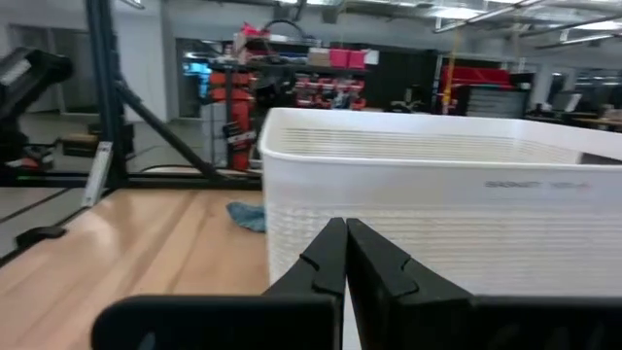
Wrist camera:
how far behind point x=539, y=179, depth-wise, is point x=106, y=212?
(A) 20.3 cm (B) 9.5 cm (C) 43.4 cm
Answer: C
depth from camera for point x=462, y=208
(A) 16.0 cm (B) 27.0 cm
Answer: A
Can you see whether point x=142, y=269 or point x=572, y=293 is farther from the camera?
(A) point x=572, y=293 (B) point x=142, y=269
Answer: B
